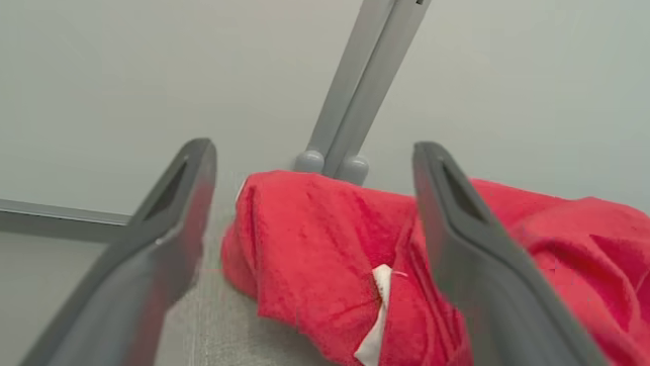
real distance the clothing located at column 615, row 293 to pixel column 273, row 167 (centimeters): 52
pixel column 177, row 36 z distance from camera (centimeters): 54
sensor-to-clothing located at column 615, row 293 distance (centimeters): 20
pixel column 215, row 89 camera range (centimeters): 59
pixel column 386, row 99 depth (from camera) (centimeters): 65
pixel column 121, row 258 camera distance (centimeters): 8
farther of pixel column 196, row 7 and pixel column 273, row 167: pixel column 273, row 167
